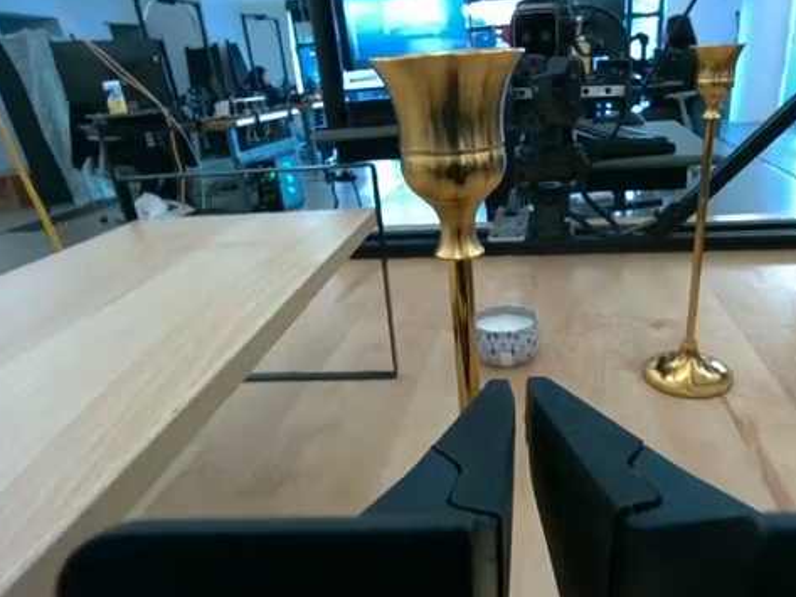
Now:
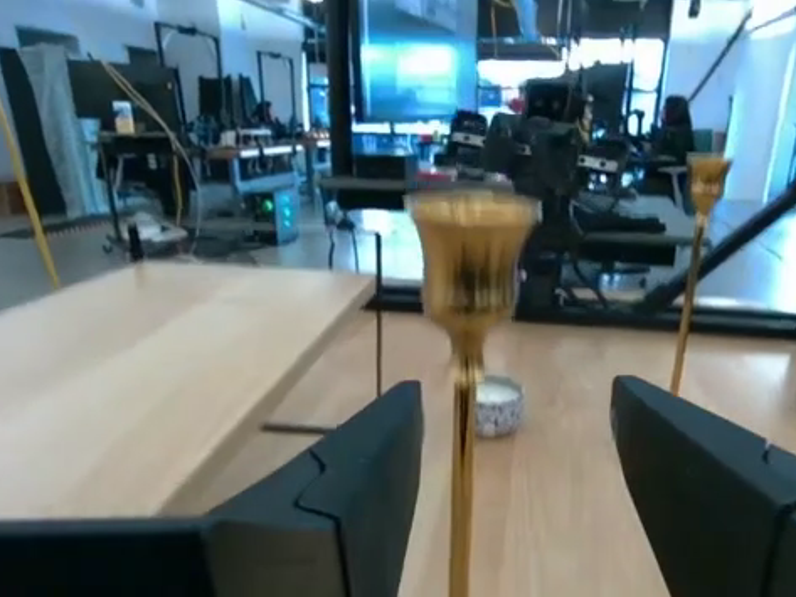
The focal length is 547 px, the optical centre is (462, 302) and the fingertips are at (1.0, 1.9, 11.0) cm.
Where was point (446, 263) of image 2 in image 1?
[421, 106]
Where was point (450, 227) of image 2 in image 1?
[420, 60]
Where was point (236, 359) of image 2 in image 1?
[235, 294]
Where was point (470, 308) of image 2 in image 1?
[455, 170]
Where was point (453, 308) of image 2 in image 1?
[435, 172]
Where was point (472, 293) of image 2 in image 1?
[455, 144]
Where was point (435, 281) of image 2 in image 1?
[410, 132]
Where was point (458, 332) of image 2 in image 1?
[445, 203]
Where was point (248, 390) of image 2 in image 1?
[248, 322]
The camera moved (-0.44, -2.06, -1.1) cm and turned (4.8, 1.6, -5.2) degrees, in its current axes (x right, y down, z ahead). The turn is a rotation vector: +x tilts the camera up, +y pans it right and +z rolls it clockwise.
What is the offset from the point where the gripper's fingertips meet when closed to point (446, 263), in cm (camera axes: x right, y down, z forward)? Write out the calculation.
Same point in image 1: (421, 106)
Lens distortion: small
Without the rotation = (421, 106) rotated by (-4.8, -1.6, 5.2) degrees = (422, 152)
Shift in y = 152 - 263 = -111 px
Pixels from centre = 152 - 302 = -150 px
Depth = (focal length * move down - pixels from centre * move ahead) / shift = (547 * (-2.06) - (-150) * (-1.1)) / (-111) = (-1126.82 - 165) / (-111) = -1291.82 / (-111) = 11.6 cm
Right of the camera = (x - centre x) * depth / focal length = (446 - 462) * 11.6 / 547 = -0.3 cm
Down from the camera = (y - centre y) * depth / focal length = (263 - 302) * 11.6 / 547 = -0.8 cm
From the fingertips = (right, down, depth) - fingertips = (-0.3, -0.8, 11.6) - (1.0, 1.9, 11.0) = (-1.3, -2.7, 0.6) cm
Between the fingers? no
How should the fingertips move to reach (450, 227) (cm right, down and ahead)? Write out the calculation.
Same point in image 1: (420, 60)
Lens distortion: small
Without the rotation = (420, 60) rotated by (-4.8, -1.6, 5.2) degrees = (426, 109)
Shift in y = 109 - 227 = -118 px
Pixels from centre = 109 - 302 = -193 px
Depth = (focal length * move down - pixels from centre * move ahead) / shift = (547 * (-2.06) - (-193) * (-1.1)) / (-118) = (-1126.82 - 212.3) / (-118) = -1339.12 / (-118) = 11.3 cm
Right of the camera = (x - centre x) * depth / focal length = (450 - 462) * 11.3 / 547 = -0.2 cm
Down from the camera = (y - centre y) * depth / focal length = (227 - 302) * 11.3 / 547 = -1.5 cm
From the fingertips = (right, down, depth) - fingertips = (-0.2, -1.5, 11.3) - (1.0, 1.9, 11.0) = (-1.2, -3.4, 0.3) cm
Between the fingers? no
